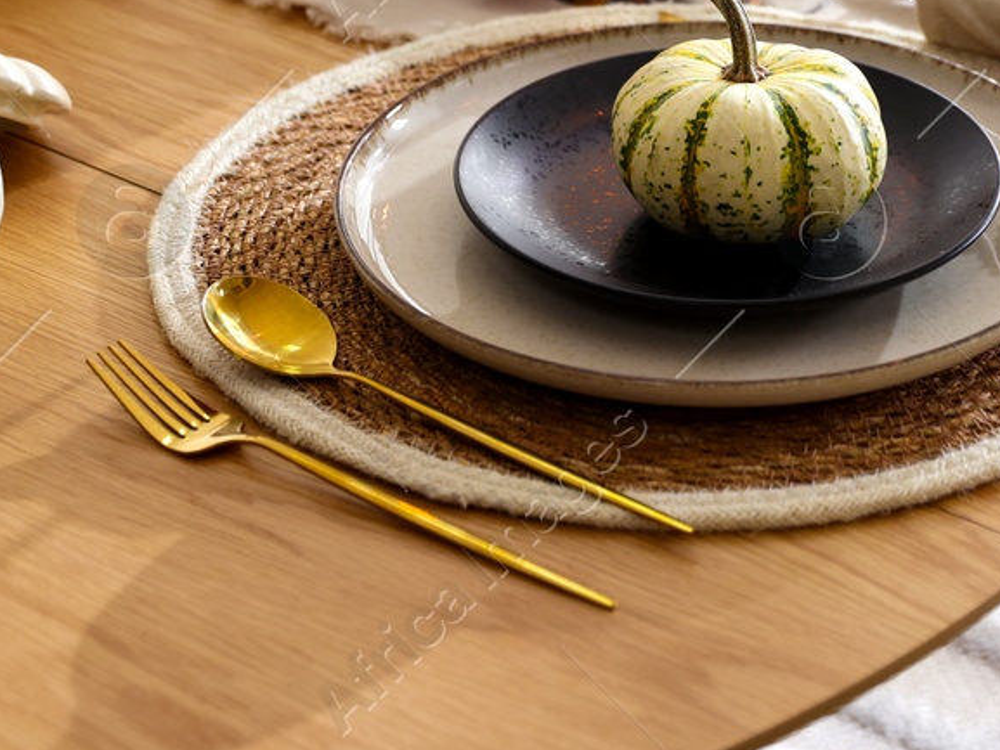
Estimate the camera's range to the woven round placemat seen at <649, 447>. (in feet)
4 feet.
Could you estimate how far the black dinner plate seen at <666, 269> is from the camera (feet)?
4 feet.
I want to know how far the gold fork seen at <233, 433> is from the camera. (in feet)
4 feet.
